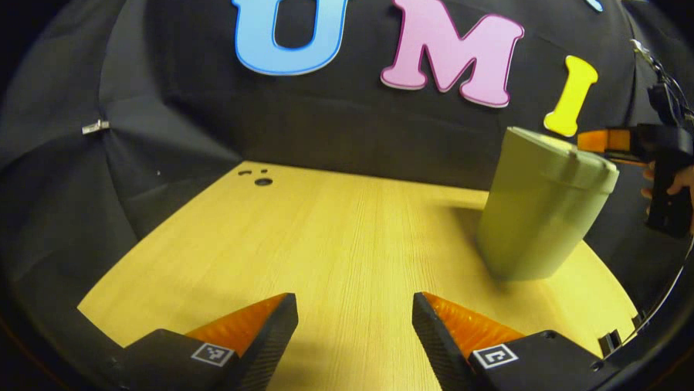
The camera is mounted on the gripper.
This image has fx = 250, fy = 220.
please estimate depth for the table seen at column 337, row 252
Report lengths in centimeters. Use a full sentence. From the viewpoint of this photo, the table seen at column 337, row 252 is 45.4 centimeters away.
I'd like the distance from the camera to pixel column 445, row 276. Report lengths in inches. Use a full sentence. The estimated depth of pixel column 445, row 276 from the camera is 16.2 inches.
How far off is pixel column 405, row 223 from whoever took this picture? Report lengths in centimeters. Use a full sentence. Looking through the camera, pixel column 405, row 223 is about 56.1 centimeters away.
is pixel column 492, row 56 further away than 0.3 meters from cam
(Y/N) Y.
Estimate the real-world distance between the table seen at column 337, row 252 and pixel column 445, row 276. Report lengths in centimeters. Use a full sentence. The straight-line distance between the table seen at column 337, row 252 and pixel column 445, row 276 is 20.9 centimeters.
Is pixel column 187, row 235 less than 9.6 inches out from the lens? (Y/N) N.
